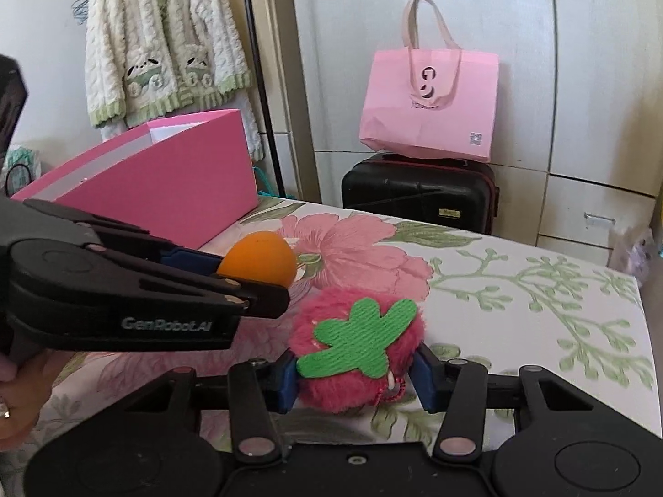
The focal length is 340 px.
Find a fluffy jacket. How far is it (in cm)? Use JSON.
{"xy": [163, 47], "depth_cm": 74.4}
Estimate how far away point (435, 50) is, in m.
0.654
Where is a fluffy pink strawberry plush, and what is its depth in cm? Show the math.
Position in the image: (374, 340)
Opposite edges: (290, 336), (409, 365)
Span in pixels = √((409 - 290)² + (365 - 336)²) = 122 px
True span ≈ 4.7 cm
Depth = focal length · true span / span in pixels = 340 · 4.7 / 122 = 13.1 cm
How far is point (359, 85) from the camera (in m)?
0.842
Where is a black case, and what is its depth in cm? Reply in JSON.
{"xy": [456, 194], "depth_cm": 69.0}
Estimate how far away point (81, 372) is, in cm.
18.0
